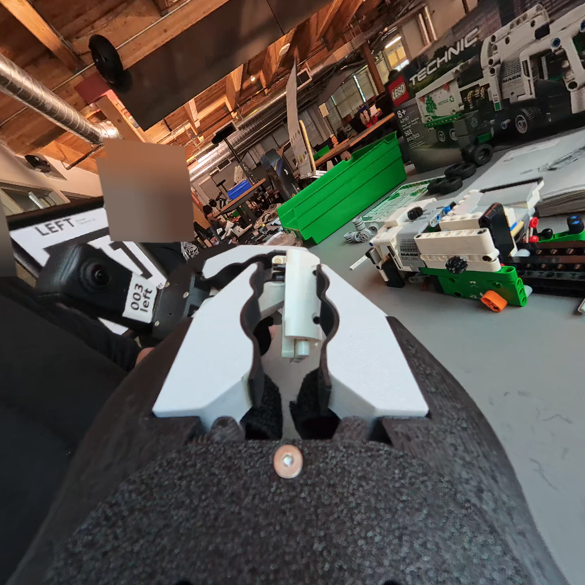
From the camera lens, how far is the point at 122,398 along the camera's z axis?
66 mm

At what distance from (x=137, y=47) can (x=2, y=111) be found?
5.643 feet

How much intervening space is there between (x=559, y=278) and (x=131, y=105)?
4.839 metres

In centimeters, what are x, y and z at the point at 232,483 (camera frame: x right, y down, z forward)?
(-1.1, 3.6, 4.6)

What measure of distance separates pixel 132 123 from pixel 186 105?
1660 mm

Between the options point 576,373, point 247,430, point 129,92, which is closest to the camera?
point 576,373

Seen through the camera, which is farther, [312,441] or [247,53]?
[247,53]

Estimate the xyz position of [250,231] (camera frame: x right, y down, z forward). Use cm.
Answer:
(-30.3, -43.6, 176.1)

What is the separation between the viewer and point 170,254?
3.195 ft

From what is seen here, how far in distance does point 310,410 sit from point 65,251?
21.3cm

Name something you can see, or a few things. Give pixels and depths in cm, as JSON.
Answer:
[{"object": "grey table", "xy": [474, 364], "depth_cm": 16.3}]

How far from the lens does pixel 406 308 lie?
24.1cm

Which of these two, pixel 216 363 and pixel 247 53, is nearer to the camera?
pixel 216 363

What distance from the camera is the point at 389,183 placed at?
56.3cm

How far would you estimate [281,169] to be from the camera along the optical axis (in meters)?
1.421

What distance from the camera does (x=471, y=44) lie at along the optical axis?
1.136ft

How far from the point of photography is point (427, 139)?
484mm

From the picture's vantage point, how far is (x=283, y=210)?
0.714m
